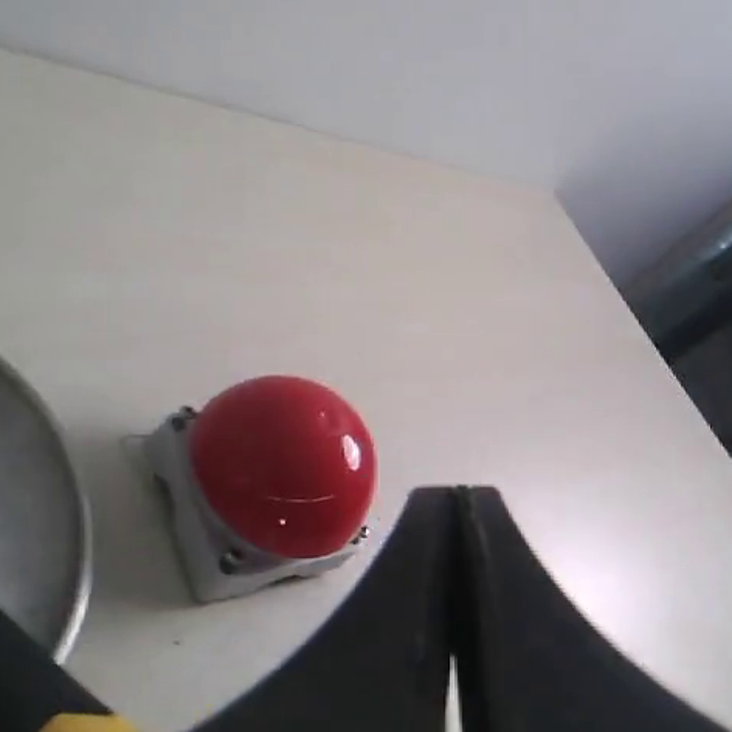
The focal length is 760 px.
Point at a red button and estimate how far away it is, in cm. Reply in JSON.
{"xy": [284, 453], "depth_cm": 32.8}
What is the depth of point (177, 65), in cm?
51.5
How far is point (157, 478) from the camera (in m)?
0.355
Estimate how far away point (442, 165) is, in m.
0.787
